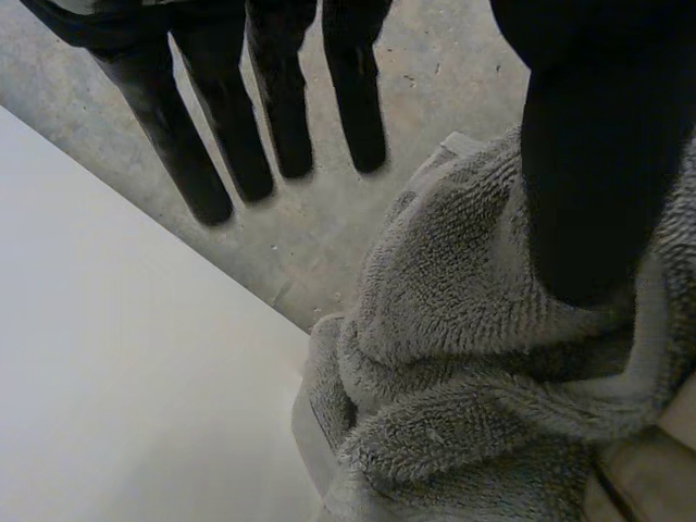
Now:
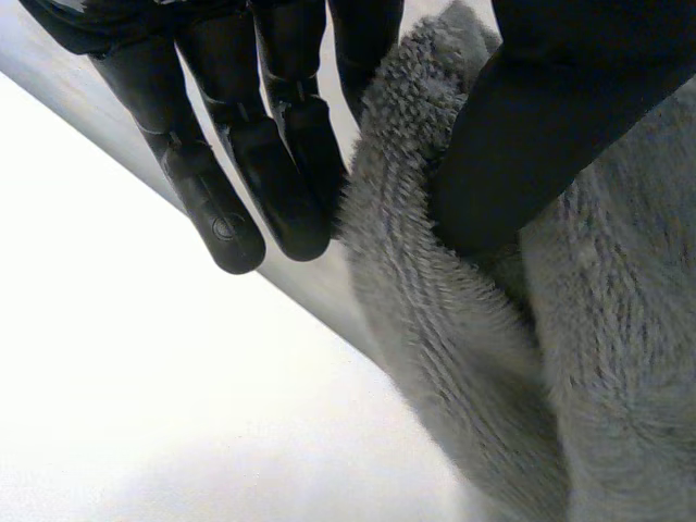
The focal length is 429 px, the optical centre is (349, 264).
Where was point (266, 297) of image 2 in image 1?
[141, 228]
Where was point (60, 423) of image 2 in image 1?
out of view
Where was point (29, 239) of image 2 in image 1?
out of view
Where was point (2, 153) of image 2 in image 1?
out of view
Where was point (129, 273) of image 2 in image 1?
out of view
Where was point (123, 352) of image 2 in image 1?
out of view
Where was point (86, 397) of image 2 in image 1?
out of view
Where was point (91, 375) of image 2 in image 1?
out of view
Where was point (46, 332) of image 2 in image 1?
out of view
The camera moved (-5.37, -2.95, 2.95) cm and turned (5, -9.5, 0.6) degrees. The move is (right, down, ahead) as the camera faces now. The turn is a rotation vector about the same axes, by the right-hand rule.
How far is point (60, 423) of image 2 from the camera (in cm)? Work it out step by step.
Same point in image 1: out of view, so can't triangulate
Depth ~ 35.6 cm
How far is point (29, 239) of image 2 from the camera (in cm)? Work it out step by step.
Same point in image 1: out of view, so can't triangulate
Depth ~ 40.7 cm
